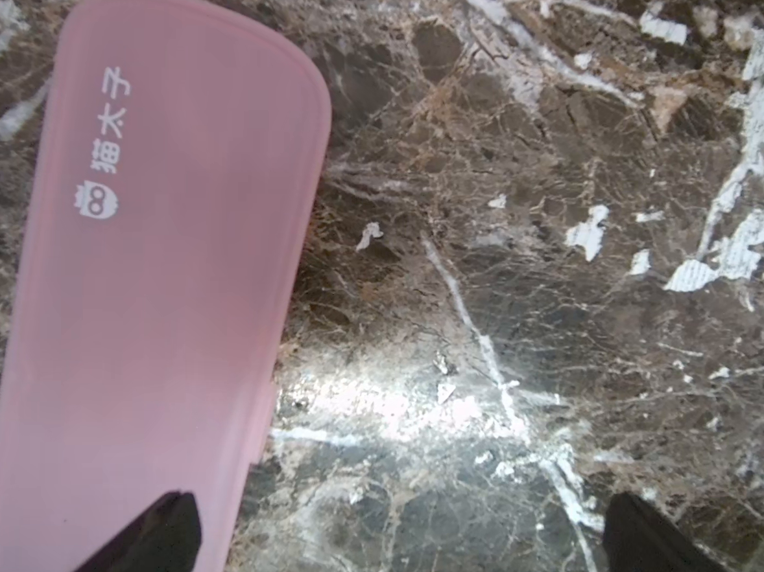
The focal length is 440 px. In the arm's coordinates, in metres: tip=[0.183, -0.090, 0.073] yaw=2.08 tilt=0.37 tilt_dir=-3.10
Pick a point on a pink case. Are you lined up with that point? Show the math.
Pink case: at (187, 124)
Where the gripper would land: (370, 392)
Offset right in the image ≈ -0.051 m
Offset up in the image ≈ 0.085 m
Image right, in the arm's axes = (cos(yaw), sin(yaw)) = (cos(2.08), sin(2.08)) = (-0.487, 0.873)
Image up, in the arm's axes = (-sin(yaw), cos(yaw)) = (-0.873, -0.487)
Move = offset right × image right + offset up × image up = -0.051 × (-0.487, 0.873) + 0.085 × (-0.873, -0.487) = (-0.049, -0.086) m
Goal = tip + move = (0.183, -0.090) + (-0.049, -0.086) = (0.134, -0.176) m
Length of the move = √((-0.049)² + (-0.086)²) = 0.099 m
Lined up (within 0.02 m)? 0.099 ≥ 0.02, so no
